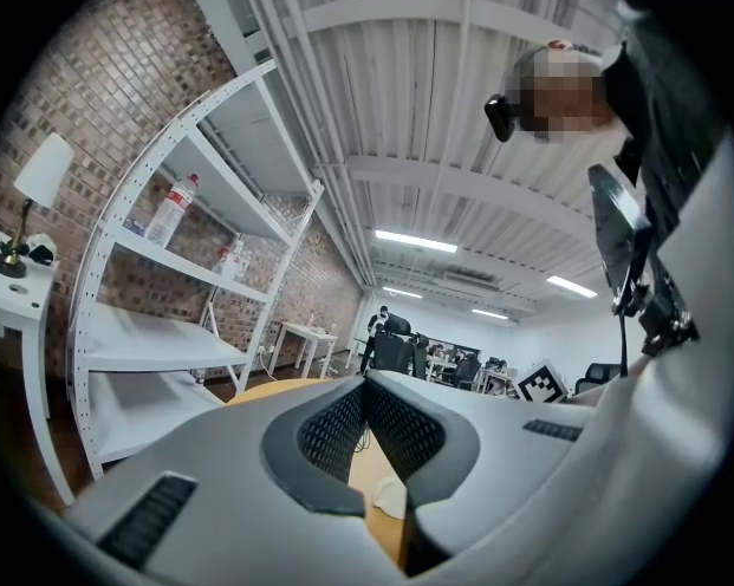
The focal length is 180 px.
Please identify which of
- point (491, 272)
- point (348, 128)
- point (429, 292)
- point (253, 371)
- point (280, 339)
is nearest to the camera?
point (348, 128)

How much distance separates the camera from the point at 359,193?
7.711ft

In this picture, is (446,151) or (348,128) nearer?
(446,151)

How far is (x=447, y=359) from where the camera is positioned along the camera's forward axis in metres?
3.75

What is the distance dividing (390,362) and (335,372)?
2.09m

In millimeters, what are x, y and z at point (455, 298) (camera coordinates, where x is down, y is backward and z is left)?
(136, -4153, -2188)

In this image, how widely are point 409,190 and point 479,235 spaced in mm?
1304

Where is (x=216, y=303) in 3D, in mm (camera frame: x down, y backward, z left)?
(86, -1191, 1214)

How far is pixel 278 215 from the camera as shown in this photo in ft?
5.19

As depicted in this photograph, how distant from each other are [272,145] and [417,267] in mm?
3786

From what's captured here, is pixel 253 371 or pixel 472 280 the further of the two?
pixel 472 280

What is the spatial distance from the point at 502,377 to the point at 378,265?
3.59 m

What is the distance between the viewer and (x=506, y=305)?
11.721ft

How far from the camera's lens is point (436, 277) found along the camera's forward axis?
3944mm

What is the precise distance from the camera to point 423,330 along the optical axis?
13.862 feet

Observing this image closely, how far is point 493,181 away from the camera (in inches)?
56.08

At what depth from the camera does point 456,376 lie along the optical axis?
255.4 centimetres

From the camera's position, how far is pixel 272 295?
41.72 inches

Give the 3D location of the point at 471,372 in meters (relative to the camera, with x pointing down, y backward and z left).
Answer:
(1.323, -2.579, -1.716)

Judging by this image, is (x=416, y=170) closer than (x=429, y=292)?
Yes

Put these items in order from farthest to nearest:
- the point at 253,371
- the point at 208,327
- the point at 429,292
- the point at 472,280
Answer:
the point at 429,292, the point at 472,280, the point at 253,371, the point at 208,327

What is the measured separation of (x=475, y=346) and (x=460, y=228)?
303.3 centimetres

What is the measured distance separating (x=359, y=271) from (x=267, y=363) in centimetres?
305.0
